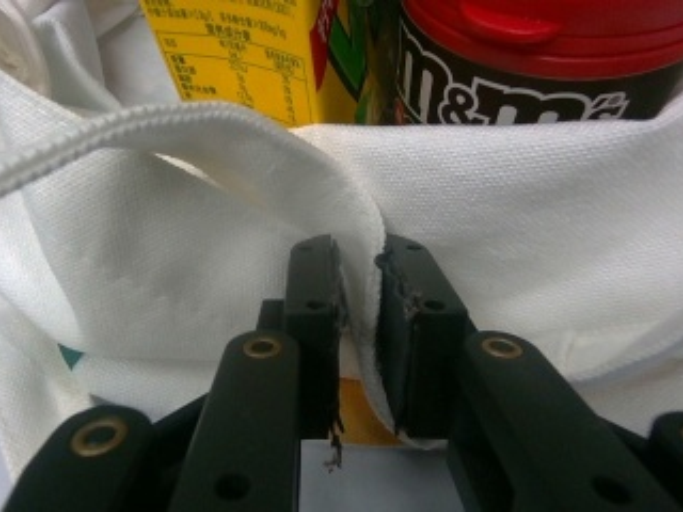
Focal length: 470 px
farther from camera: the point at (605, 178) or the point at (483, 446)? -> point at (605, 178)
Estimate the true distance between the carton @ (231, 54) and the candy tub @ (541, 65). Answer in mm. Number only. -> 62
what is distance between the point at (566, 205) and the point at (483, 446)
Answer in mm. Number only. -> 55
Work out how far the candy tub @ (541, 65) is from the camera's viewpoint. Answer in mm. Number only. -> 87
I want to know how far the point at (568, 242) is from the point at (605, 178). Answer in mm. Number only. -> 16
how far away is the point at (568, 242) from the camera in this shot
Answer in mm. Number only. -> 105
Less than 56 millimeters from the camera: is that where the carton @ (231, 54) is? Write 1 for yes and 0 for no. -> 0
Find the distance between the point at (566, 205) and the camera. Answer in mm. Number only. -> 99
